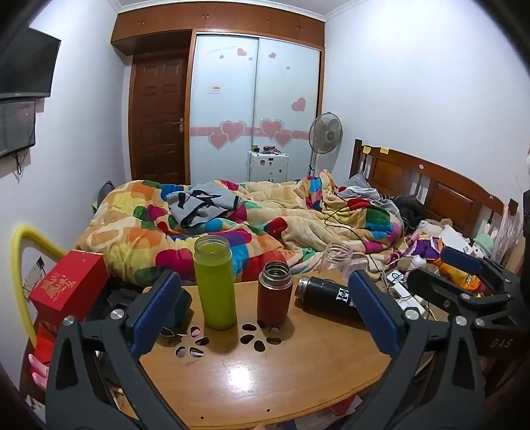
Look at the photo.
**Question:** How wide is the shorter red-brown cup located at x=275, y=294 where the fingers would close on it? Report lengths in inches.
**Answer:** around 2.3 in

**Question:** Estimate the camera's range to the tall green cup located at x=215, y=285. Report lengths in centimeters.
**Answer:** around 29.2 cm

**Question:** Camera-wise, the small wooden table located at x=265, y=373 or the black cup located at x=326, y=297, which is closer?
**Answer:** the small wooden table

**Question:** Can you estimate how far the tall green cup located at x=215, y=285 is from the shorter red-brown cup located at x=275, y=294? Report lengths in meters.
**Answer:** around 0.099 m

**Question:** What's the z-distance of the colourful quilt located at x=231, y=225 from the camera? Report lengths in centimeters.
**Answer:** around 80.5 cm

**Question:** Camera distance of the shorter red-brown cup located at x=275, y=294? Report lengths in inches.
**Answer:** around 12.5 in

